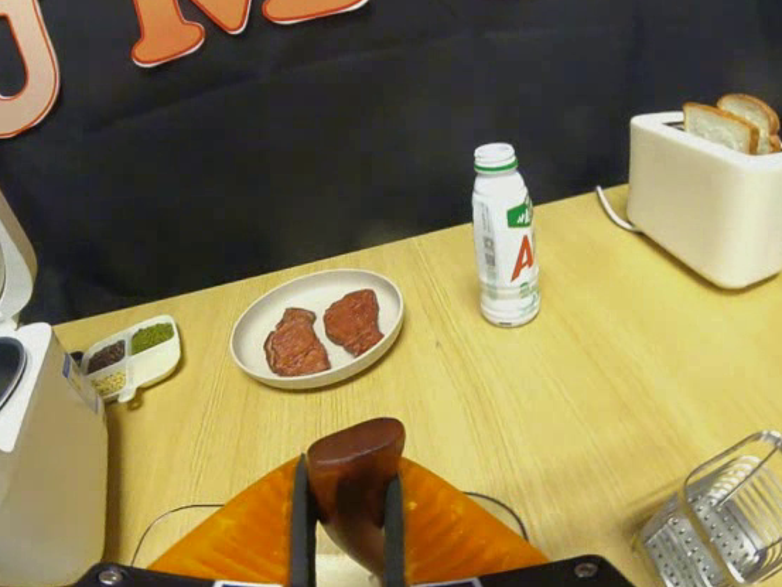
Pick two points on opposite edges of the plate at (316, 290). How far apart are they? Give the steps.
True size ~ 20.6 cm
Opposite edges: (234, 358), (401, 302)
Size in pixels = sqrt((401 - 234)**2 + (358 - 302)**2) = 176 px
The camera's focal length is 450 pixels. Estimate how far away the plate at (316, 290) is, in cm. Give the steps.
Distance = focal length * true size / size in pixels = 450 * 20.6 / 176 = 52.7 cm
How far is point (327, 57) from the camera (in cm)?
58.5
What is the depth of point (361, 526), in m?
0.114
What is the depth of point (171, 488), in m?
0.347
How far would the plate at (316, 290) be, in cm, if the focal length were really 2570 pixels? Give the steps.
Distance = focal length * true size / size in pixels = 2570 * 20.6 / 176 = 300.8 cm
